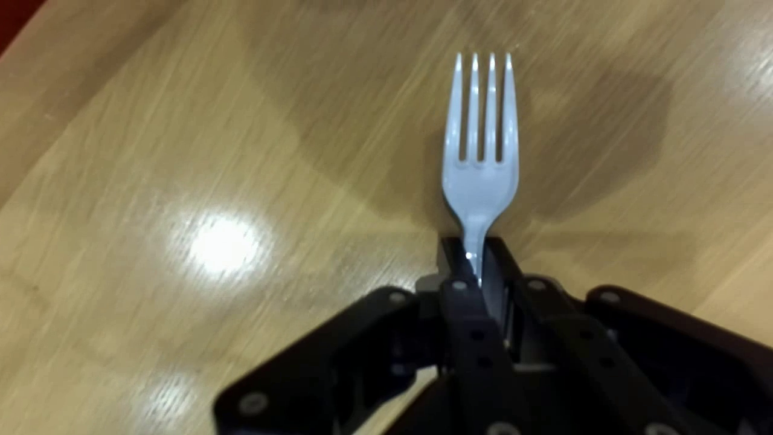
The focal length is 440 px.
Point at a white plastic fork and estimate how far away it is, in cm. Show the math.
Position in the image: (481, 184)
Opposite edges: (442, 169), (518, 169)
Apparent size = 518 - 442 = 76 px
True size ≈ 2.7 cm
Depth = focal length · true size / apparent size = 440 · 2.7 / 76 = 15.6 cm
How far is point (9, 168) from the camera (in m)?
0.17
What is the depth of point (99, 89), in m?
0.16
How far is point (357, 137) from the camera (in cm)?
16.7
